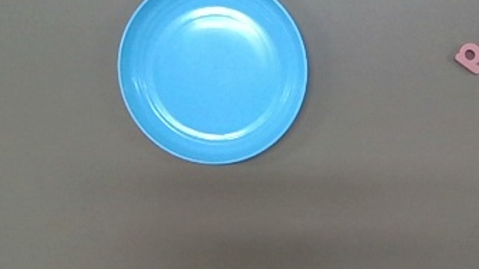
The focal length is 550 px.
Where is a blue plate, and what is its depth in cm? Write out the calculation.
Location: (212, 48)
Opposite edges: (119, 69), (306, 69)
Span in the image = 306 - 119 = 187 px
Physical span ≈ 19.6 cm
Distance = focal length · physical span / span in the image = 550 · 19.6 / 187 = 57.6 cm
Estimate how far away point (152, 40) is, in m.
0.58
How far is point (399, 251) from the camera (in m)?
0.63
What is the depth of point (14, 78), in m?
0.60
